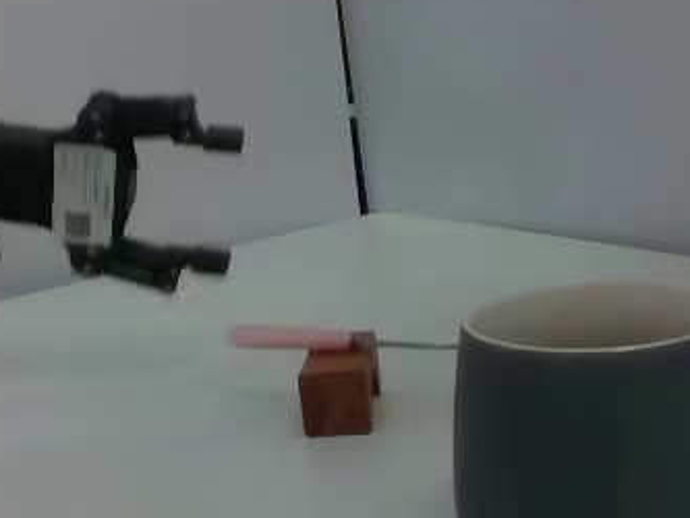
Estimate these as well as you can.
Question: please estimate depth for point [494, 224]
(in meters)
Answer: 0.95m

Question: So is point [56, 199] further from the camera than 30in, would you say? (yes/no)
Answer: no

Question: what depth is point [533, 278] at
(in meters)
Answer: 0.79m

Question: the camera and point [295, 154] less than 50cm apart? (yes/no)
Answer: no

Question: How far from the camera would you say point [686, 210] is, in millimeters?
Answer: 804mm

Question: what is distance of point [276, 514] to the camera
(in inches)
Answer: 19in

